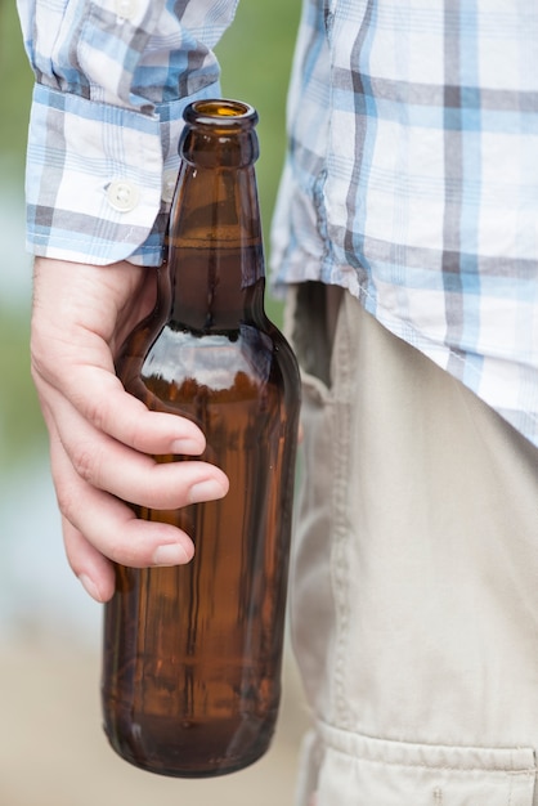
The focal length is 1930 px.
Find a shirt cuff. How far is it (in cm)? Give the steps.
Position in the image: (101, 177)
Endpoints: (75, 262), (124, 110)
Size in pixels = √((124 - 75)² + (262 - 110)²) = 160 px
True size ≈ 5.4 cm
Depth = focal length × true size / size in pixels = 1930 × 5.4 / 160 = 65.1 cm
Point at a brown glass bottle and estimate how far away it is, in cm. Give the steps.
Position in the image: (251, 435)
Endpoints: (194, 775), (225, 101)
Size in pixels = √((225 - 194)² + (775 - 101)²) = 675 px
True size ≈ 23.3 cm
Depth = focal length × true size / size in pixels = 1930 × 23.3 / 675 = 66.6 cm
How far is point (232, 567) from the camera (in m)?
0.665
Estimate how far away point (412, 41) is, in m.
0.614
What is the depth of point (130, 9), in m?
0.628
